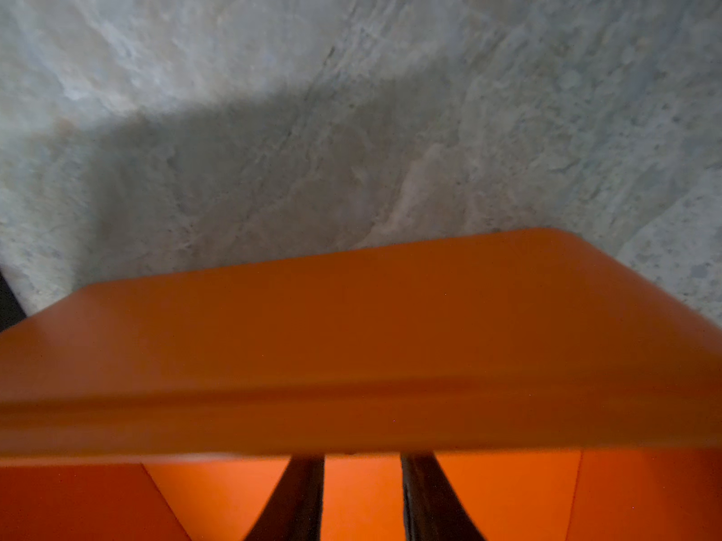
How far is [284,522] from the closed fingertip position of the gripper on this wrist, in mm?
40

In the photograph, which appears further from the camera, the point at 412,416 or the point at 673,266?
the point at 673,266

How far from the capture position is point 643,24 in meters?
0.07

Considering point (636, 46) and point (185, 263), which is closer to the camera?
point (636, 46)

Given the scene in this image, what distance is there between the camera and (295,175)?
0.09 m

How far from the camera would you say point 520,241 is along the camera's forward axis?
0.08m

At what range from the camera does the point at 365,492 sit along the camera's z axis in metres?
0.13

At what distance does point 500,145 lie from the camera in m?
0.08

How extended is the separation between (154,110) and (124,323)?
53 mm

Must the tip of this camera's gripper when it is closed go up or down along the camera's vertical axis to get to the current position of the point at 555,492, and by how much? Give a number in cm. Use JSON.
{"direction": "down", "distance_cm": 3.4}

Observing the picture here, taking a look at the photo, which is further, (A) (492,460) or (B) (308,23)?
(A) (492,460)

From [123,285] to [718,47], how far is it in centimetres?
16.5

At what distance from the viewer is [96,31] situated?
75mm

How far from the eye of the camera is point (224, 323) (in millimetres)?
65

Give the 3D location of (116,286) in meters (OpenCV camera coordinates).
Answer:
(-0.079, 0.005, 0.098)

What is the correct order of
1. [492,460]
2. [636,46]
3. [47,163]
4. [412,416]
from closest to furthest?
[412,416]
[636,46]
[47,163]
[492,460]

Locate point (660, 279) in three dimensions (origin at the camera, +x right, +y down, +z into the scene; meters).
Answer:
(0.085, 0.002, 0.087)

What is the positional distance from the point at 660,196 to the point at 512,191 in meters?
0.04

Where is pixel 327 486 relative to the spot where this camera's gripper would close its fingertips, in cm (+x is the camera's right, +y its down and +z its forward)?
(-1.3, 3.8, 3.8)

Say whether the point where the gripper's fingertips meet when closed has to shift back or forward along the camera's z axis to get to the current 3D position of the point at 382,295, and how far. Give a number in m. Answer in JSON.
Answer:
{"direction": "back", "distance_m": 0.030}

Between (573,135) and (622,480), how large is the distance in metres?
0.09

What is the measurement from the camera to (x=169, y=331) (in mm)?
67

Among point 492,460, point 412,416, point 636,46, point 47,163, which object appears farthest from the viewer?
point 492,460

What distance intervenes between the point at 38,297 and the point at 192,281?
68 millimetres

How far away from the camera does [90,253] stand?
10.1 cm

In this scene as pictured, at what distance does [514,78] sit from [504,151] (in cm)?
1.5

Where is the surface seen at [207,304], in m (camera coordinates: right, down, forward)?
(-0.037, 0.008, 0.075)
